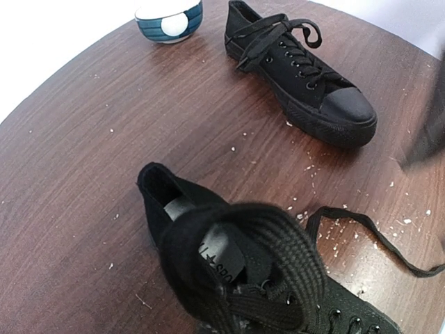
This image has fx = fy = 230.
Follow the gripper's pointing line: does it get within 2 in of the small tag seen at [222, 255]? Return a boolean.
true

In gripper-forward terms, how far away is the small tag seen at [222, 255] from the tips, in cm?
About 5.3 cm.

